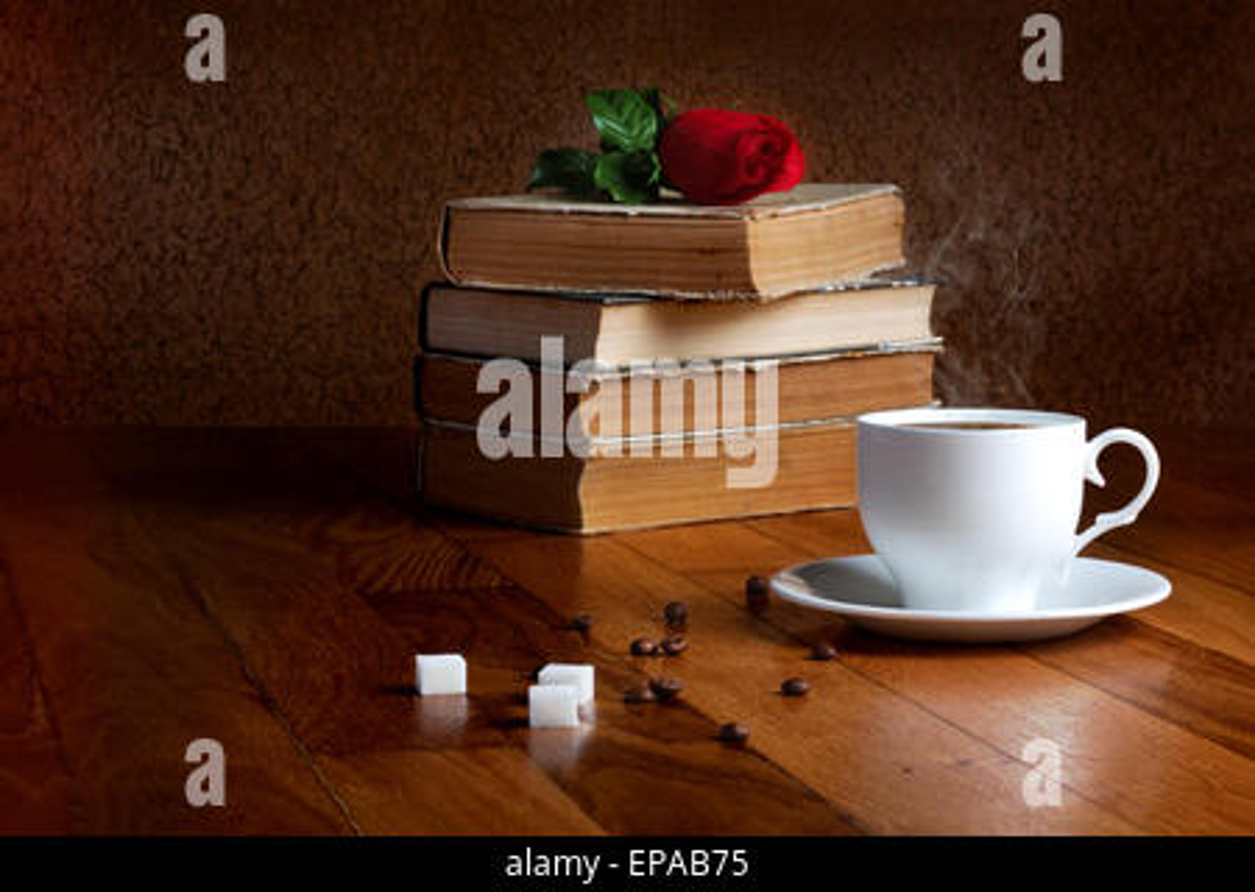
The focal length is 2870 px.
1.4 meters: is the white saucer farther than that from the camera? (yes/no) No
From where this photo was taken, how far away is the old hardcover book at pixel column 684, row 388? 1.24 meters
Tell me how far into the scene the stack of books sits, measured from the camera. 1.23 meters
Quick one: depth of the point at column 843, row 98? 1.65 meters
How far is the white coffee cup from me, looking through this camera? 0.97 meters
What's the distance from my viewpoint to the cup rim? 1.01 meters
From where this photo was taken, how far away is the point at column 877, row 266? 1.30 meters
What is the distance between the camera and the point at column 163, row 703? 0.92 meters
